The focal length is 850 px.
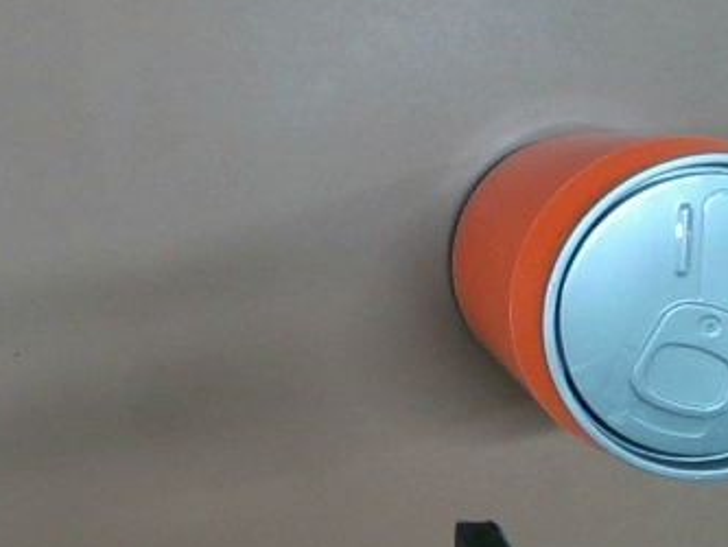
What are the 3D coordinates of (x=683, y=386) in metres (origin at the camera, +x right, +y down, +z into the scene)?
(0.159, 0.056, 0.450)

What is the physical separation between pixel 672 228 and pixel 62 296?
0.419 meters

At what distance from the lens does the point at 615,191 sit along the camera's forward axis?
0.427m

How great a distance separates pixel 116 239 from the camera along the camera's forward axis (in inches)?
24.01

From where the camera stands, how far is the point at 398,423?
0.650m

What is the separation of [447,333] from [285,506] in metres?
0.181

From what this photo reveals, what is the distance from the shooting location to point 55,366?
623 mm

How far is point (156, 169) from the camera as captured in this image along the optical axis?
60.3cm

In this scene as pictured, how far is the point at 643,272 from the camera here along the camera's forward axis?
1.430 feet

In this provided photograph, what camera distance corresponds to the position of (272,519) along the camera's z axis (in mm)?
656

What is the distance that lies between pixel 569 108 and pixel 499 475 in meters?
0.277

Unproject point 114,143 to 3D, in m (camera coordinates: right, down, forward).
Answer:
(-0.182, -0.095, 0.597)

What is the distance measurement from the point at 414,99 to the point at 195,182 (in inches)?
6.63

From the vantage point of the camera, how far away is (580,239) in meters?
0.432

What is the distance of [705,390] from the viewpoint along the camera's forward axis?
1.481 ft

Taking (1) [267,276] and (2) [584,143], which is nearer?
(2) [584,143]

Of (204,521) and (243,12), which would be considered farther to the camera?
(204,521)

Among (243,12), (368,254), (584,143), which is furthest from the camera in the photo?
(368,254)

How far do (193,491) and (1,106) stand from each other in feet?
1.063

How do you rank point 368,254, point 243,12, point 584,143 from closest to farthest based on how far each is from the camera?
point 584,143 < point 243,12 < point 368,254

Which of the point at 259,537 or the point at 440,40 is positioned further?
the point at 259,537

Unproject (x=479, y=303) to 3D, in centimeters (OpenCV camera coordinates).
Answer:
(7.1, 1.8, 54.7)

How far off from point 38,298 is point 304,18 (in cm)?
28.5
